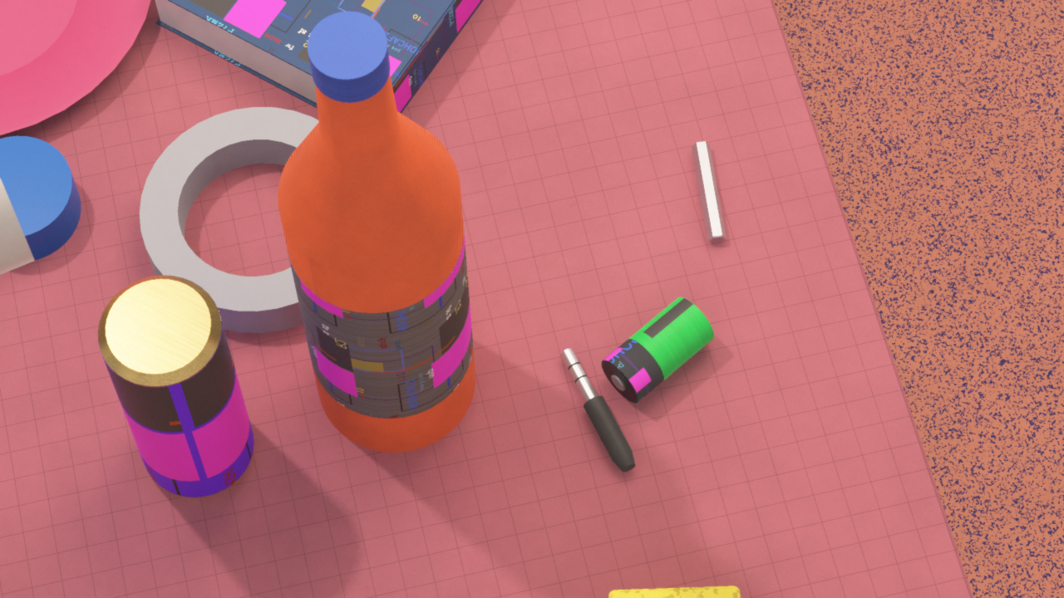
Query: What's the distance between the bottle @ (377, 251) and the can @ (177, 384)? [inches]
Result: 4.6
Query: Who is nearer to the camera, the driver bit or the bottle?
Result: bottle
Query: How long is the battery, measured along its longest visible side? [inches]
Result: 2.2
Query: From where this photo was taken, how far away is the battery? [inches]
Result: 47.5
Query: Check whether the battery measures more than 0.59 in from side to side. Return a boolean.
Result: True
